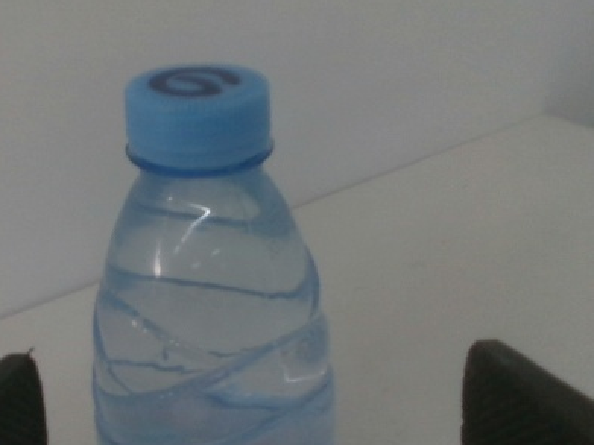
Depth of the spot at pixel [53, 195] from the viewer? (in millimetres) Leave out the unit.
334

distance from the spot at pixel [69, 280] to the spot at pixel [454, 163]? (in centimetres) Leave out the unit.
27.9

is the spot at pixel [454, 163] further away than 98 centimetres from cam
no

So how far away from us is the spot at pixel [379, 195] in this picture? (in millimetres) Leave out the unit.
453

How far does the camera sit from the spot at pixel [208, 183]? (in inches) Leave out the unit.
15.7

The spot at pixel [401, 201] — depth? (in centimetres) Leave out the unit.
44.6

